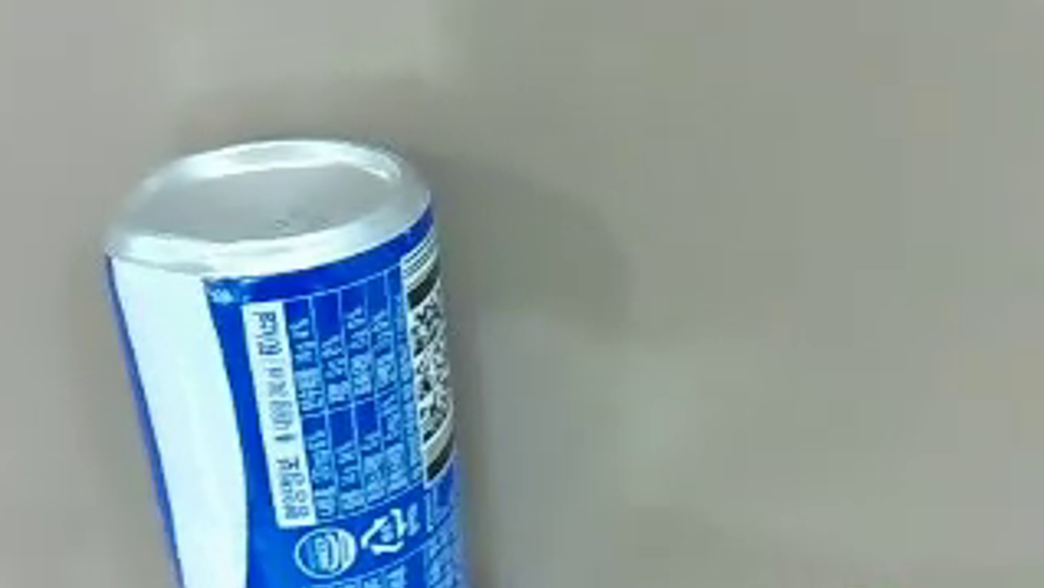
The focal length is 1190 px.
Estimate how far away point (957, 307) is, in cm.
19.1
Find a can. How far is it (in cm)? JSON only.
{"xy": [270, 267], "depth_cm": 15.5}
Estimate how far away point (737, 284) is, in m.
0.191
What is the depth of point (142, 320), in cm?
16.0
